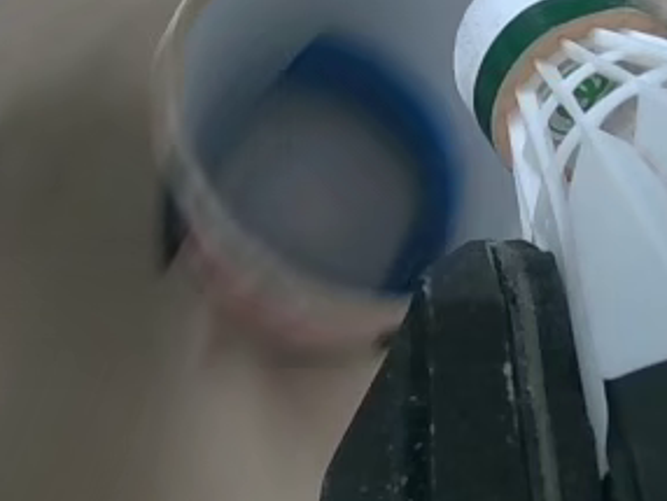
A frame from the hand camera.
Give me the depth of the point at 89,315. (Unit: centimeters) It's about 25.1 centimeters away.
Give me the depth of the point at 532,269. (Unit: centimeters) It's about 7.4 centimeters away.
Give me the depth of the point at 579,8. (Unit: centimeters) It's about 10.0 centimeters away.
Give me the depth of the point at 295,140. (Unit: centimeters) It's about 26.2 centimeters away.
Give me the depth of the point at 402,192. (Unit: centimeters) It's about 26.3 centimeters away.
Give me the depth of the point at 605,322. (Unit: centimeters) It's about 6.9 centimeters away.
